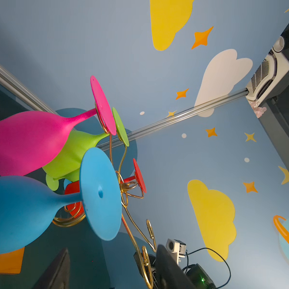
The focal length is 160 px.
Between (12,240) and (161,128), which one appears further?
(161,128)

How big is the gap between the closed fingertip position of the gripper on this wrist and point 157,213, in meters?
0.823

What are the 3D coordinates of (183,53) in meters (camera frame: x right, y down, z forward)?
(0.122, -0.280, 0.615)

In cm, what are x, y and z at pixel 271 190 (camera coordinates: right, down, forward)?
(55.4, 19.8, 84.1)

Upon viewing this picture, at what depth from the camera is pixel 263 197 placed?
0.836 m

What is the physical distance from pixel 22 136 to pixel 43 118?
0.035 meters

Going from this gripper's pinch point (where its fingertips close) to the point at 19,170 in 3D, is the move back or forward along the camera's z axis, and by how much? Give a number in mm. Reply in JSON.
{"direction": "forward", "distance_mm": 103}

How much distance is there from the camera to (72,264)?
508mm

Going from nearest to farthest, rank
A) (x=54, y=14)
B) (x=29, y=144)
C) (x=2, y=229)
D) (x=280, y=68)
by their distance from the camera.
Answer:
(x=2, y=229)
(x=29, y=144)
(x=54, y=14)
(x=280, y=68)

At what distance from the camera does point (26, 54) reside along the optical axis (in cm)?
40.1

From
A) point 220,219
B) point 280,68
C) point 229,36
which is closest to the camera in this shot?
point 229,36

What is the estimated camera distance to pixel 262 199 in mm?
834

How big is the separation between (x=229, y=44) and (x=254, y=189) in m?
0.586

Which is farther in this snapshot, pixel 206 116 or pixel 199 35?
pixel 206 116

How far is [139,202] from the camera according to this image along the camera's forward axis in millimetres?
882

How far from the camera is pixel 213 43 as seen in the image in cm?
62.5

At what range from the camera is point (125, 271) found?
2.553ft

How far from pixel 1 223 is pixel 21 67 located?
462 millimetres

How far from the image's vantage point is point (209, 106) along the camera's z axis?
38.41 inches

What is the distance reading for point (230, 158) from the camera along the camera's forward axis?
902 millimetres

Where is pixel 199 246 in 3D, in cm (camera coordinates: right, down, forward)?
(24.9, 45.3, 79.4)

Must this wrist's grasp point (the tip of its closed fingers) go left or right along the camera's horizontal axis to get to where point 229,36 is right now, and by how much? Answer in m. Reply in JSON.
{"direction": "right", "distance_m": 0.280}

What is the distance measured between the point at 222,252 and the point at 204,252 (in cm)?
7.6

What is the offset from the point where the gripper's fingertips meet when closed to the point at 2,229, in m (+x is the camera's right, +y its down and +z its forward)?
(-0.106, 0.010, 0.030)

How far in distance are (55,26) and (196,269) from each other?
28.05 inches

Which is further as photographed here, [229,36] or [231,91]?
[231,91]

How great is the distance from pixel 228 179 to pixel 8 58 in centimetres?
97.1
